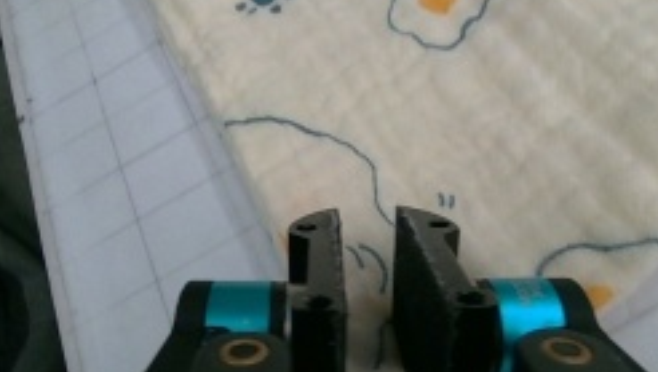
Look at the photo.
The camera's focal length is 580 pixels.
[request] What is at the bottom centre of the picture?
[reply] The jaws of a gripper
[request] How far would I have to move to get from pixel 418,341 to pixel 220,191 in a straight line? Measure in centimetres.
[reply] 7.4 cm
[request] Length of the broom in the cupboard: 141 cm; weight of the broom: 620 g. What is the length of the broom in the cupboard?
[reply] The broom in the cupboard is 141 cm long.
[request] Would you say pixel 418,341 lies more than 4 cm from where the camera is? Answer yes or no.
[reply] yes
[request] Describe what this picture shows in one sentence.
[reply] A black gripper with shiny blue parts is held open above a cream patterned cloth lying on a white surface marked with grid lines.
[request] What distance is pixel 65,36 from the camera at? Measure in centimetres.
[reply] 19.7 cm
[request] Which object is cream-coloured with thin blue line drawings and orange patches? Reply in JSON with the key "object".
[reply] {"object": "cloth"}
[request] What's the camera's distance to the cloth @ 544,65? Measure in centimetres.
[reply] 13.5 cm
